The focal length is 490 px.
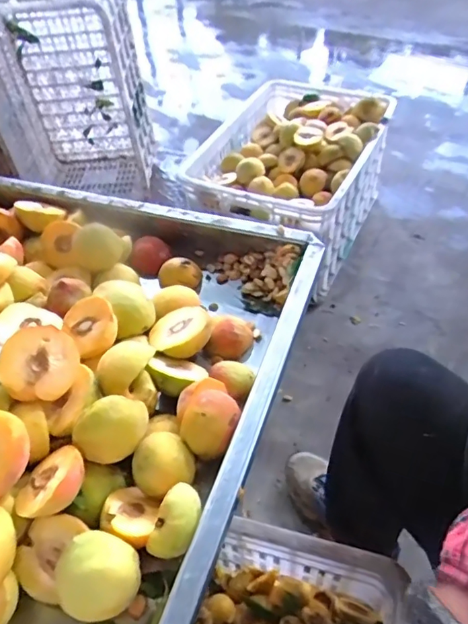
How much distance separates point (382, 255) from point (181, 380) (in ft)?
3.123

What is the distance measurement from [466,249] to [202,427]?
108.7 centimetres

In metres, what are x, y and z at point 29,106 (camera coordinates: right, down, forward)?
(-0.607, -0.609, 1.443)

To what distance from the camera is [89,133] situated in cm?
155.7

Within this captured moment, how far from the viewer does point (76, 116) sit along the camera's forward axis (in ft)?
4.966

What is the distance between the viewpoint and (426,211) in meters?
1.393

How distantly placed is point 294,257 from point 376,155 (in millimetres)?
779

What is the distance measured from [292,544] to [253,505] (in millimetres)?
307

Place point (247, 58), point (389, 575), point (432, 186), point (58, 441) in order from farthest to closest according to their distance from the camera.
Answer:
point (247, 58) → point (432, 186) → point (389, 575) → point (58, 441)

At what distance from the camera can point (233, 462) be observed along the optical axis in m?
0.426

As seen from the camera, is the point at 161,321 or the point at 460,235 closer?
the point at 161,321

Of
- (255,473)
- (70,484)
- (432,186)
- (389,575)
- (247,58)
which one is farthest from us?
(247,58)

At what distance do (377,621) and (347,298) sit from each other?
2.378 ft

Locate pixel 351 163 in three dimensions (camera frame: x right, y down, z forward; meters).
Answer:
(0.268, -0.340, 1.113)

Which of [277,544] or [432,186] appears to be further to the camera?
[432,186]

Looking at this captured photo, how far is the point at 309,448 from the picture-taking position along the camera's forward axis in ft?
2.961

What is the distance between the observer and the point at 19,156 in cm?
136.8

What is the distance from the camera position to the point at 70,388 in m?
0.445

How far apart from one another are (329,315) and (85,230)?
0.663 metres

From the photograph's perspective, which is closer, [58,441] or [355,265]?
[58,441]

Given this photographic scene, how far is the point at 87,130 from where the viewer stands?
1.549 meters

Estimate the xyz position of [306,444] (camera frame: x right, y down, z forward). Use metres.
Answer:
(0.136, 0.247, 0.906)

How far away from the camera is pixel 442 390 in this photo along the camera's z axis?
1.453 ft
